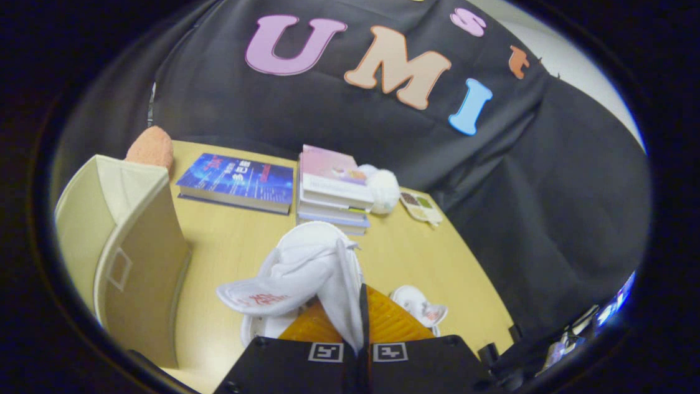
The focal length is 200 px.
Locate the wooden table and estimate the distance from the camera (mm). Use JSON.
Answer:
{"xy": [229, 246], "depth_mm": 310}

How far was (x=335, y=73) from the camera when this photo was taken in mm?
579

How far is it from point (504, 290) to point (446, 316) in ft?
2.415

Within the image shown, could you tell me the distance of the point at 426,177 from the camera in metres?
0.887

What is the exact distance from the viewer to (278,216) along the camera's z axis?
429 mm

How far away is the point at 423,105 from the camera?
691 mm

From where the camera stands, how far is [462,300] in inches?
14.41

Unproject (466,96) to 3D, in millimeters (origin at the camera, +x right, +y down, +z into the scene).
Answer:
(492, -510, 679)

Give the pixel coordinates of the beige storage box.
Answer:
(123, 252)

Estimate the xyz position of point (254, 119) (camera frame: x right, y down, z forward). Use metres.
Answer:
(-0.342, -0.322, 0.626)

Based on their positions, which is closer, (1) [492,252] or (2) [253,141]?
(2) [253,141]

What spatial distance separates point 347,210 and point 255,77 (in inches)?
23.82

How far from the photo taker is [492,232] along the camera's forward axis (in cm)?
86.2

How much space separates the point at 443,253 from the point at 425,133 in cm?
54.7

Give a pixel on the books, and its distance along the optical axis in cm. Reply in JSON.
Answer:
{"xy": [332, 190], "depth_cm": 42.0}

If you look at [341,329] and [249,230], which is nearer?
[341,329]

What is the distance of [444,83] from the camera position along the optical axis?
64.2 centimetres

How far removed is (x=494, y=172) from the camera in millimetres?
910

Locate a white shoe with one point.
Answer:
(304,271)

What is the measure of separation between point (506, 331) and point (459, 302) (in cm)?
20.5

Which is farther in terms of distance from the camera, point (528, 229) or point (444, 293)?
point (528, 229)
